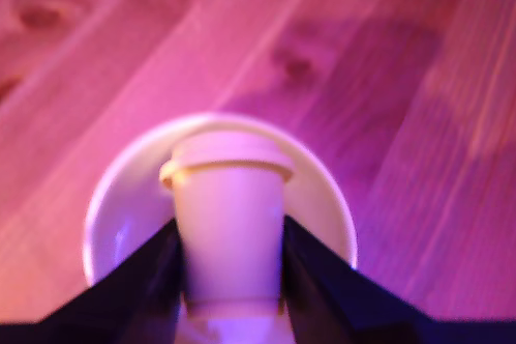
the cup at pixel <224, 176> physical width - 2.7 cm
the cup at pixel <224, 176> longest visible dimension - 4.4 cm
